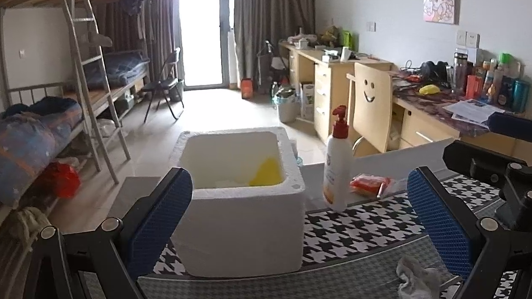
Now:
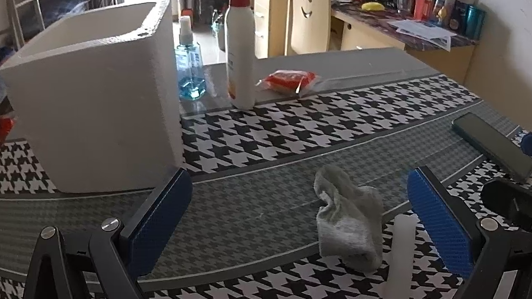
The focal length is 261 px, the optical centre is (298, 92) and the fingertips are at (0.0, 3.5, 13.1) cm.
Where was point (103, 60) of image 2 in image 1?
[269, 204]
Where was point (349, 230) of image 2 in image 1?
[420, 298]
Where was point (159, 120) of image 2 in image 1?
[296, 236]
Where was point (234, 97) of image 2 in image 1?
[331, 203]
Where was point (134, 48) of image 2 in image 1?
[292, 197]
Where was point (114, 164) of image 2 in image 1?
[251, 261]
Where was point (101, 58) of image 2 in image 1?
[267, 203]
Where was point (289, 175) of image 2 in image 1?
[377, 263]
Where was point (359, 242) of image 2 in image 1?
out of view
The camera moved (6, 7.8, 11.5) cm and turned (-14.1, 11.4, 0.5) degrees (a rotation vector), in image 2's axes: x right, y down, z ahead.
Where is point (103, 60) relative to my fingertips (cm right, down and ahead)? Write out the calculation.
Match in image 1: (269, 204)
Lens distortion: too large to triangulate
Estimated depth: about 15.2 cm
Right of the camera: about -14.4 cm
Down from the camera: about -2.4 cm
Offset = (right, down, depth) - fingertips = (-14.4, -2.4, 15.2) - (0.0, 3.5, 13.1) = (-14.4, -5.9, 2.1) cm
Between the fingers? no
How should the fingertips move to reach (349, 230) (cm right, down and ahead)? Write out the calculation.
Match in image 1: (420, 298)
Lens distortion: too large to triangulate
Estimated depth: about 18.4 cm
Right of the camera: about 4.0 cm
Down from the camera: about 11.0 cm
Offset = (right, down, depth) - fingertips = (4.0, 11.0, 18.4) - (0.0, 3.5, 13.1) = (4.0, 7.5, 5.3) cm
Between the fingers? no
